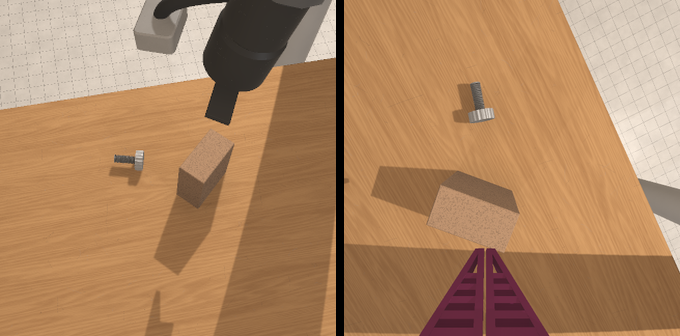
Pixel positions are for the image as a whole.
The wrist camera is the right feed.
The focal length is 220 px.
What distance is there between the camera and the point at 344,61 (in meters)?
0.242

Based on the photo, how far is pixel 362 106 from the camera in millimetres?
249

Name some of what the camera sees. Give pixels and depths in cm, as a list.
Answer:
- bolt (479, 106): 24.2 cm
- box (475, 211): 18.4 cm

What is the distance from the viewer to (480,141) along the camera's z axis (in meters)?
0.266

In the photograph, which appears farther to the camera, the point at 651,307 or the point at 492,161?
the point at 651,307

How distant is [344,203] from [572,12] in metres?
0.947

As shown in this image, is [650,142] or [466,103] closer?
[466,103]

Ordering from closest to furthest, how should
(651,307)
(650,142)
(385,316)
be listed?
1. (385,316)
2. (651,307)
3. (650,142)

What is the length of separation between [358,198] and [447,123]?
147mm

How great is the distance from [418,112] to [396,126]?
0.107 ft

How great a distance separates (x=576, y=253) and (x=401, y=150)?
25.3 cm

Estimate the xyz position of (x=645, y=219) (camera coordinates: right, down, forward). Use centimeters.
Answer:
(16.3, 6.3, 29.3)

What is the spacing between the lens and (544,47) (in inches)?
10.17

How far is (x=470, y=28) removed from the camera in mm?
249

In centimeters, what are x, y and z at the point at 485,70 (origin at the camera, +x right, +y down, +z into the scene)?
(-3.1, -11.3, 25.6)

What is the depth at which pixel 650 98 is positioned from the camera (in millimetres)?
904

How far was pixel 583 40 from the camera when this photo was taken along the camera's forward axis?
0.858 m

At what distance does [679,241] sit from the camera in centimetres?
98.7
